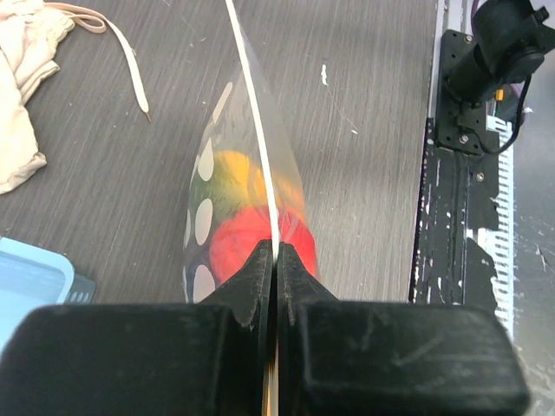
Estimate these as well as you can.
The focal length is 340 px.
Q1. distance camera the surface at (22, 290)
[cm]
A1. Somewhere near 33 centimeters.

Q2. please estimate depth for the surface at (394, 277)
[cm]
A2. I'd say 39 centimeters.

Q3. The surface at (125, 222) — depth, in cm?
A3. About 36 centimeters from the camera.

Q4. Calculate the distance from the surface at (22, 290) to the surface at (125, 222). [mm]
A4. My estimate is 114 millimeters.

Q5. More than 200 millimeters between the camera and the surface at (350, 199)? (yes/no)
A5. Yes.

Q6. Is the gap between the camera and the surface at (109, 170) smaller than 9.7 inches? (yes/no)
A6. No.

